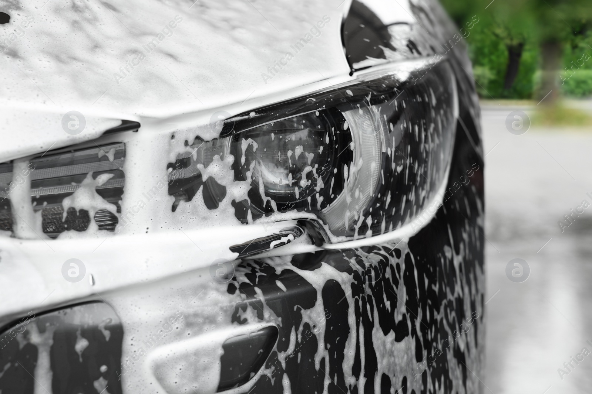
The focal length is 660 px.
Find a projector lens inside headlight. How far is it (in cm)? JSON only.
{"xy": [295, 159], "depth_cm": 81.5}
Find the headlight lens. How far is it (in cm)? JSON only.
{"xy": [337, 154], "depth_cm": 84.3}
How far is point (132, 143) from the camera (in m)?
0.741
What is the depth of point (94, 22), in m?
0.815
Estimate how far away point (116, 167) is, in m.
0.741
